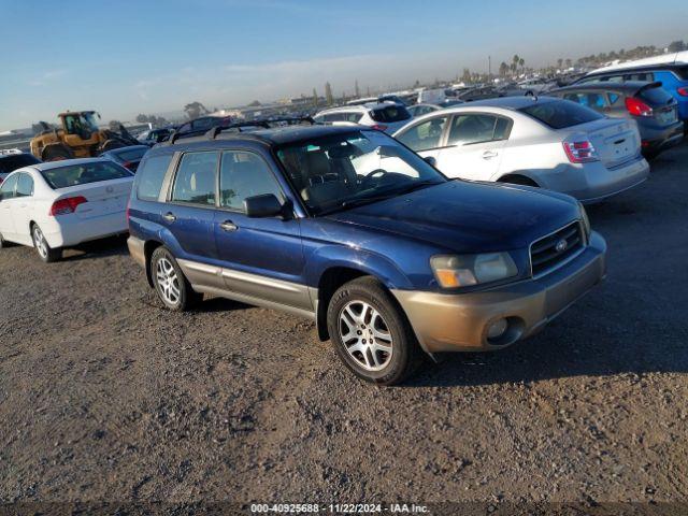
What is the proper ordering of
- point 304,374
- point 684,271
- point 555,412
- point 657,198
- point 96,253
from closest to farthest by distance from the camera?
point 555,412 → point 304,374 → point 684,271 → point 657,198 → point 96,253

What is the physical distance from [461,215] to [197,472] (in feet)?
7.36

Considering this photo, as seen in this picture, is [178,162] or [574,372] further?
[178,162]

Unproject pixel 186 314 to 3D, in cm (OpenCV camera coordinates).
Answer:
(-158, 57, 578)

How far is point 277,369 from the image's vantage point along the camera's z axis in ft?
14.2

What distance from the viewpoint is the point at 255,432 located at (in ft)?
11.5

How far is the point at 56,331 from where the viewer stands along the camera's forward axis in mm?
5840

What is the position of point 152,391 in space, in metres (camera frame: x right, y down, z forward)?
(-1.40, 0.98, 4.20)

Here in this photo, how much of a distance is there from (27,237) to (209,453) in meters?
7.73

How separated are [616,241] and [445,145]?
2517 millimetres

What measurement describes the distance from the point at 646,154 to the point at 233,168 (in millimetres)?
7991

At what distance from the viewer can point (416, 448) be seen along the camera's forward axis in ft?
10.4

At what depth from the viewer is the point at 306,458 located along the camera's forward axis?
3.19 metres

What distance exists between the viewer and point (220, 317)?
5566 millimetres

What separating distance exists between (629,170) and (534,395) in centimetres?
430

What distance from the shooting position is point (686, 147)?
11828 millimetres

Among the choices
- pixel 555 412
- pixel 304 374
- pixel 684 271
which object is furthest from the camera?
pixel 684 271

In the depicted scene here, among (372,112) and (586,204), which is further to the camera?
(372,112)

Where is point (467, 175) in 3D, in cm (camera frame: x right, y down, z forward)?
(156, -104, 728)

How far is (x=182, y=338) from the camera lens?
17.0 feet

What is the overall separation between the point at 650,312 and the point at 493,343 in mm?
1767

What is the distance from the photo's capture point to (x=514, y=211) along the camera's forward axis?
3818 mm

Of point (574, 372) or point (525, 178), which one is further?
point (525, 178)
